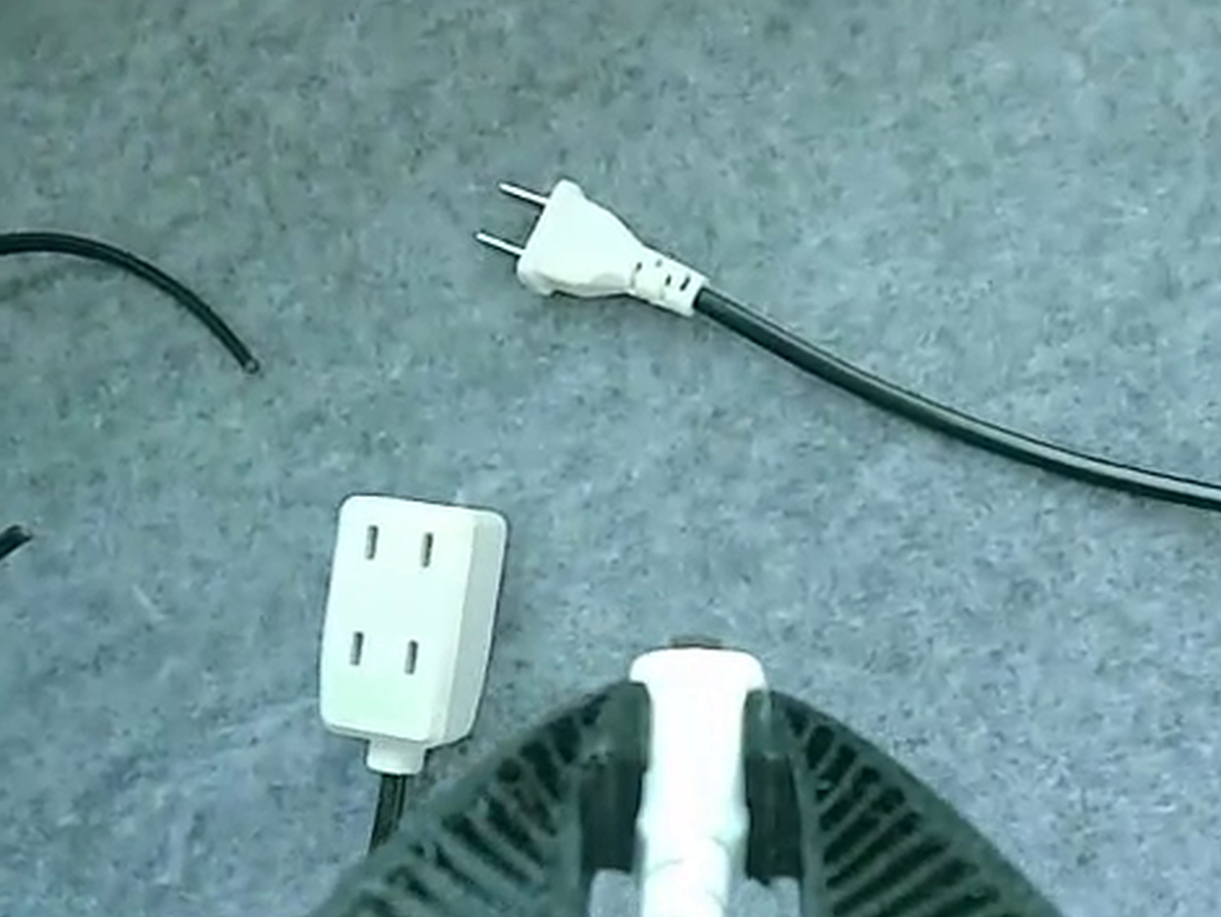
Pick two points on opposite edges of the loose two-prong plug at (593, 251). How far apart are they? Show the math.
Actual span ≈ 1.9 cm
Edge pixels: (565, 291), (617, 220)
Span in the image = √((617 - 565)² + (291 - 220)²) = 88 px
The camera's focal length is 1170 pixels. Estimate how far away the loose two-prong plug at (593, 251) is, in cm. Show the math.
Distance from the camera = focal length × actual span / span in the image = 1170 × 1.9 / 88 = 25.3 cm
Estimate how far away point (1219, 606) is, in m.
0.243
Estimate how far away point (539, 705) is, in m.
0.258
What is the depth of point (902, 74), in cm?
26.4
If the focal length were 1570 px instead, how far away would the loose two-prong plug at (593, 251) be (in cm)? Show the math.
Distance from the camera = focal length × actual span / span in the image = 1570 × 1.9 / 88 = 33.9 cm
